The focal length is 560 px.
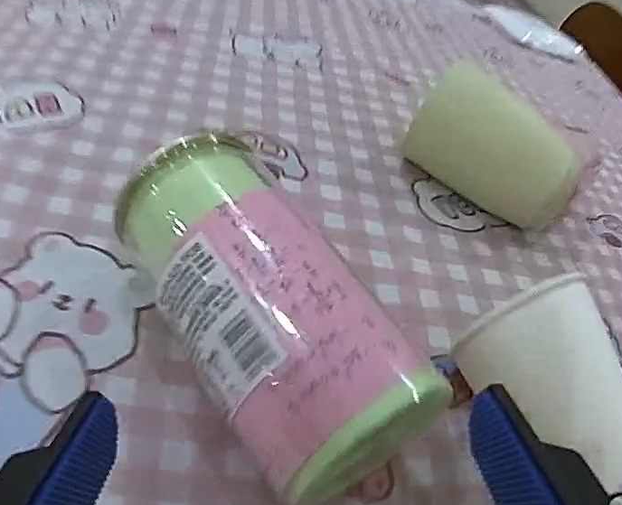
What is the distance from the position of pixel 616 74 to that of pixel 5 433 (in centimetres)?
104.0

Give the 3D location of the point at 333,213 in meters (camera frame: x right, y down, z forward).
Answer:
(0.013, -0.022, 0.314)

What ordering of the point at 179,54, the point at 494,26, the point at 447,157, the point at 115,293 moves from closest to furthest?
the point at 115,293 < the point at 447,157 < the point at 179,54 < the point at 494,26

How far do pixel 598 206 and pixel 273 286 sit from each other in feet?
1.200

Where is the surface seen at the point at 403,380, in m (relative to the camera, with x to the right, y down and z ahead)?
(0.027, 0.037, 0.158)

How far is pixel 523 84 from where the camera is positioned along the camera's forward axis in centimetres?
57.9

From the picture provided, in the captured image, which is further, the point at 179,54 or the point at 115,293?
the point at 179,54

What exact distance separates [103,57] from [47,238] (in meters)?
0.186

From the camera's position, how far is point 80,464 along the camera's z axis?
0.092 meters

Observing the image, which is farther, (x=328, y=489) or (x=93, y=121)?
(x=93, y=121)

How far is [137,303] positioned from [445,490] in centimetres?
15.2

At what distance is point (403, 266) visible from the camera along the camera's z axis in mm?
301

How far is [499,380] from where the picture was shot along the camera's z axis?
0.700 ft

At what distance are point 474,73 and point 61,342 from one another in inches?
10.96

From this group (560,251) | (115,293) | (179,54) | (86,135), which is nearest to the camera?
(115,293)

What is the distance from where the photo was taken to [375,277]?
0.288 meters

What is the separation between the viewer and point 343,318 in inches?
6.69

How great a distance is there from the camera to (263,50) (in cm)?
44.0

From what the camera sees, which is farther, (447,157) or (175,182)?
(447,157)

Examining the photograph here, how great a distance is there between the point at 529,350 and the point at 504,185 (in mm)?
151

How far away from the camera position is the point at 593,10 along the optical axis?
950 mm

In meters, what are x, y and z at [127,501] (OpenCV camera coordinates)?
(-0.063, 0.086, 0.172)

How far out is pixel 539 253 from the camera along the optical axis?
13.81 inches
